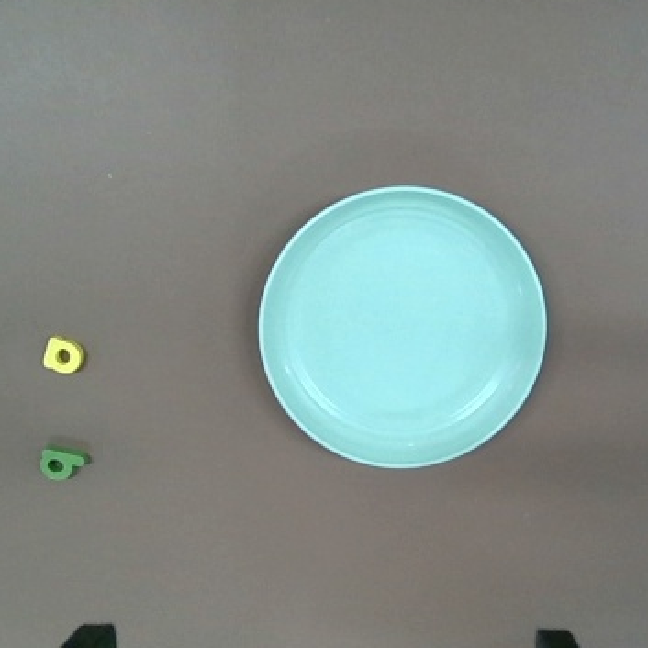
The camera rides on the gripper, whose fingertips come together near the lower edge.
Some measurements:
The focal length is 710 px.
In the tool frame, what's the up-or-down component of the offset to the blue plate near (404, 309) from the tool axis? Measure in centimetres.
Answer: up: 7.4
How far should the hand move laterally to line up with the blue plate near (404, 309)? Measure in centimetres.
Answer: right: 3.2
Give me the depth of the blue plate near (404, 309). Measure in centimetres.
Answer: 50.8
